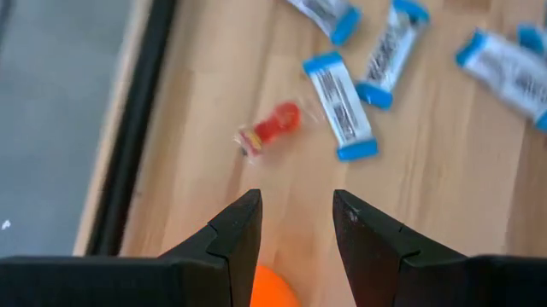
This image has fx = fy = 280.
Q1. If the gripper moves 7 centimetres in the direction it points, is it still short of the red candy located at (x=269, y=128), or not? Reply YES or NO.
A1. YES.

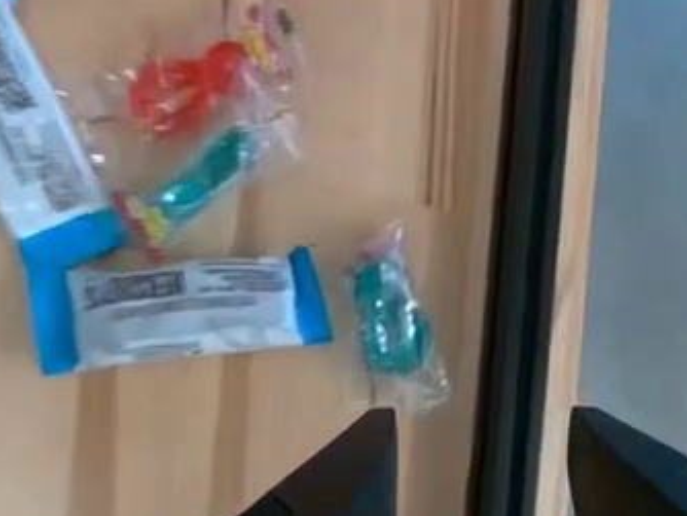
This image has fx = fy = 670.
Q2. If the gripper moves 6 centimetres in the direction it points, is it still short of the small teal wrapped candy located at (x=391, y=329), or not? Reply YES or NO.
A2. YES.

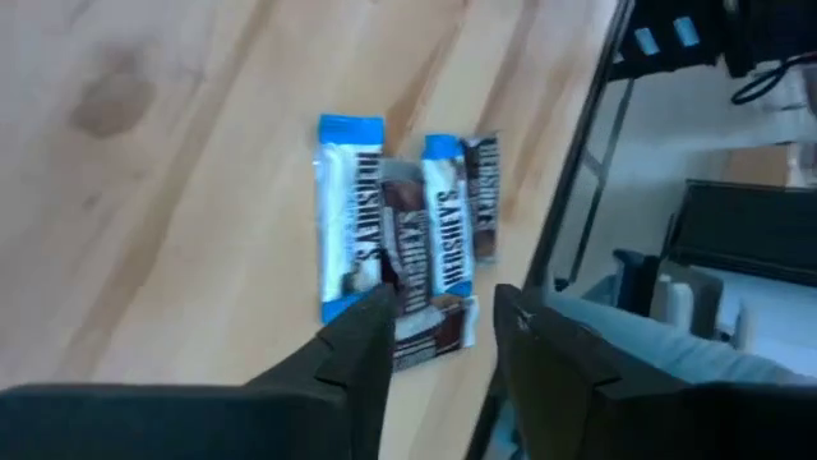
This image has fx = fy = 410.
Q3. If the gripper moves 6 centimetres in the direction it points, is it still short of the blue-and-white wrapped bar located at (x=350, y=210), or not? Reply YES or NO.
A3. YES.

